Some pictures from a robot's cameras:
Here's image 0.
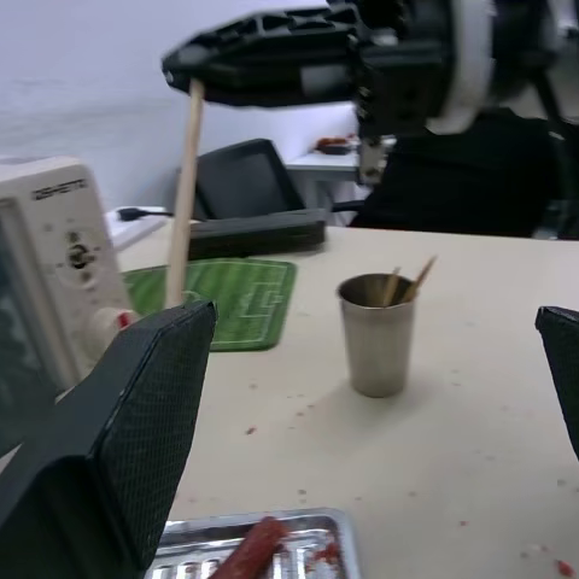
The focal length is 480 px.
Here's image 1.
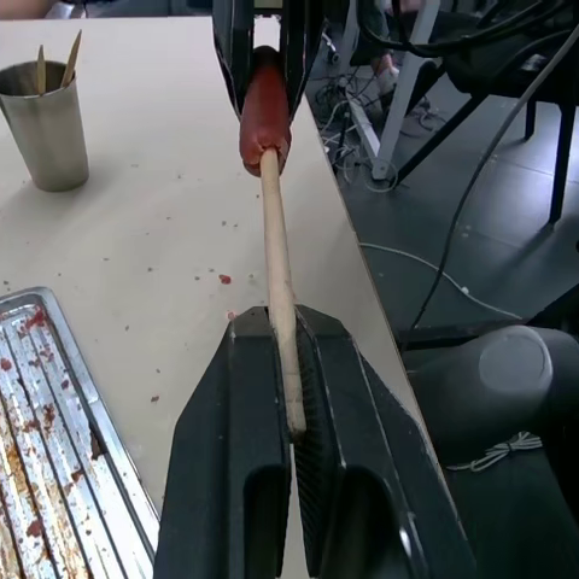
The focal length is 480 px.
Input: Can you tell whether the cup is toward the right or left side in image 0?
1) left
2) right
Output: 2) right
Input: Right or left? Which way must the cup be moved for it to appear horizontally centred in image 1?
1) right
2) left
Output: 1) right
